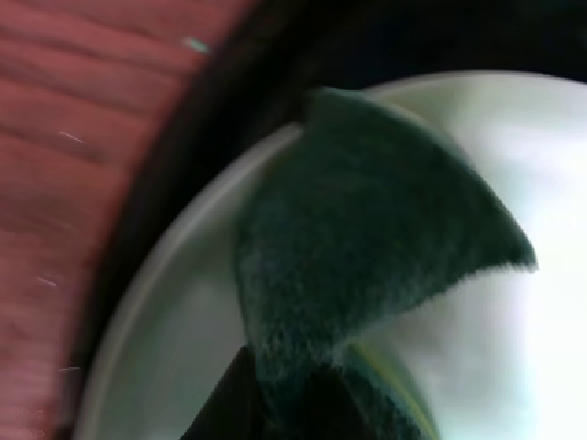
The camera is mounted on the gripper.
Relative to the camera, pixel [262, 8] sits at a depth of 11.6cm.
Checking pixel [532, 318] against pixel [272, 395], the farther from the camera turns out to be pixel [532, 318].
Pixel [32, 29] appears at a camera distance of 10.8cm.
